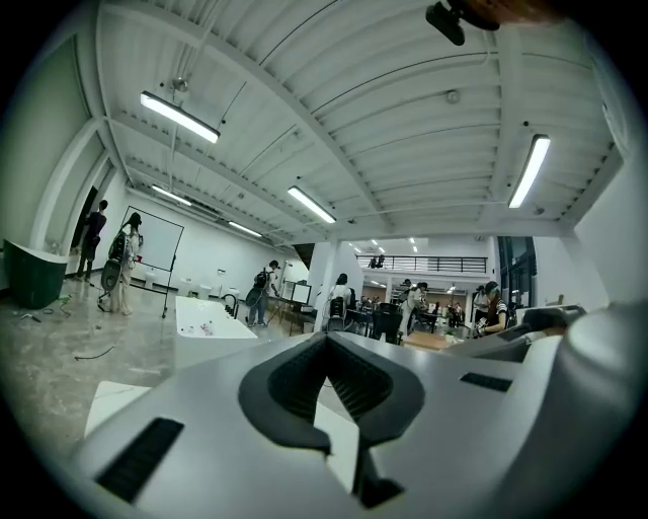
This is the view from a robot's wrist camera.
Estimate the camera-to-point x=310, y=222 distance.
4.14 m
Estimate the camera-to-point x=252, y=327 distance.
3.25 m
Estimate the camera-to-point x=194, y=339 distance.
0.99 m
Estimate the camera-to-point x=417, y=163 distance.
1.71 m
